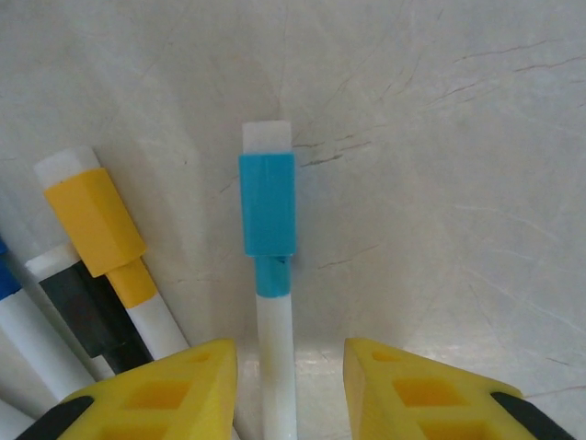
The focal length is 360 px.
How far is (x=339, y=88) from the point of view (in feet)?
0.29

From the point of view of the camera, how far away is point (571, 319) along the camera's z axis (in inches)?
3.87

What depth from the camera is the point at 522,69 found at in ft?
0.28

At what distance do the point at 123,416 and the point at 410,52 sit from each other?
9.5cm

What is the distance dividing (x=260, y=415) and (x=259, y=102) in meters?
0.09

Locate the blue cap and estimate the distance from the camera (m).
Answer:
[268,203], 0.076 m

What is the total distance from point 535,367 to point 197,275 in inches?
3.86

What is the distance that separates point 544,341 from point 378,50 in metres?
0.09

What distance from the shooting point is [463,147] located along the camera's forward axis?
9.0 cm

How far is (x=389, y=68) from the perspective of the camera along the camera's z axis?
0.09 m

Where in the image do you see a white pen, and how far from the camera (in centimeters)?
[276,367], 9.2 centimeters

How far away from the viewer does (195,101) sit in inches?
3.49

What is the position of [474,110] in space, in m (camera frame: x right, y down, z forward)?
(0.044, -0.027, 0.088)

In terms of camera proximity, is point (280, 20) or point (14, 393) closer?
point (280, 20)

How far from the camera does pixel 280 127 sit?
0.256 feet

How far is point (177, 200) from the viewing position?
94 millimetres

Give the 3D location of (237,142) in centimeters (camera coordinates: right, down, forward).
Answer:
(-1.4, -1.9, 9.0)
